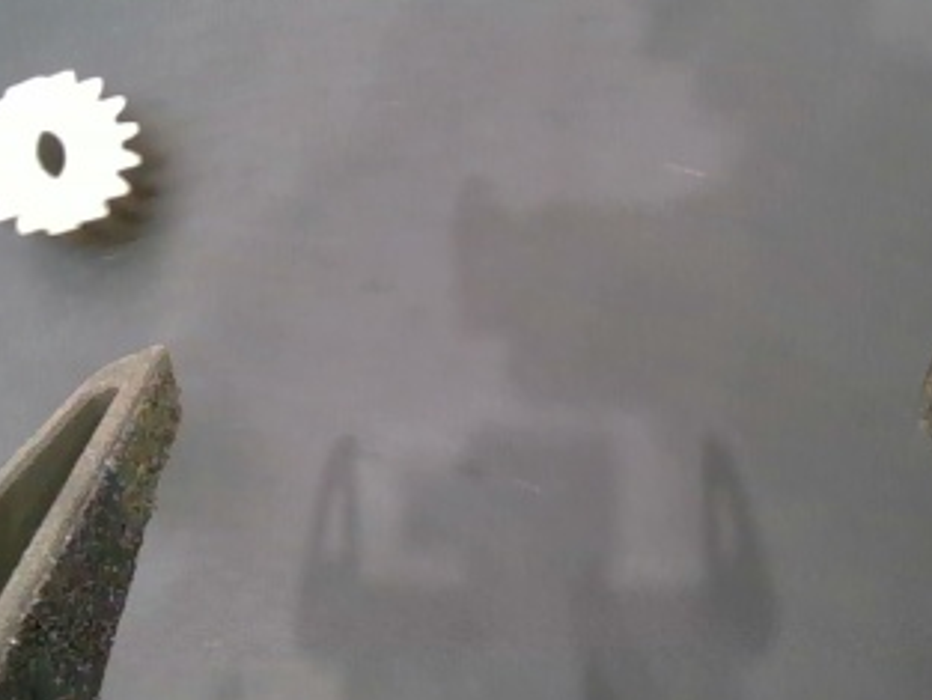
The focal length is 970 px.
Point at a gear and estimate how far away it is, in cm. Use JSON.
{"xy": [52, 162], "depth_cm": 26.2}
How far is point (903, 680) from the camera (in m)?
0.267
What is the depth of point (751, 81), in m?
0.268
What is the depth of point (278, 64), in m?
0.277
